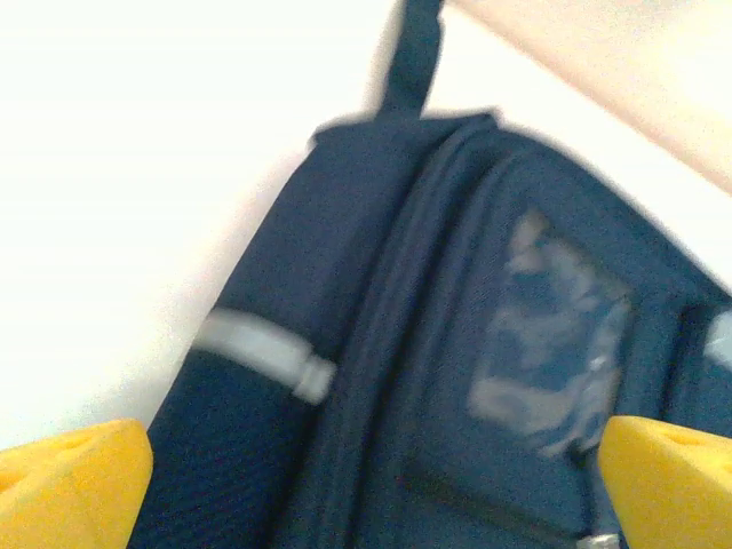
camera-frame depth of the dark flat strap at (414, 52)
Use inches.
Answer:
10.0in
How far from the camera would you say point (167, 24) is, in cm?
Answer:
19.3cm
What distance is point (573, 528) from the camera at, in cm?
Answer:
15.3cm
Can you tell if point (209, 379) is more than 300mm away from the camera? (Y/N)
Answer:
N
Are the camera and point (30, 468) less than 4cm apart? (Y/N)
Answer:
N
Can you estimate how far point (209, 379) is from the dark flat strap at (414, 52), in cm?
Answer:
21.6cm
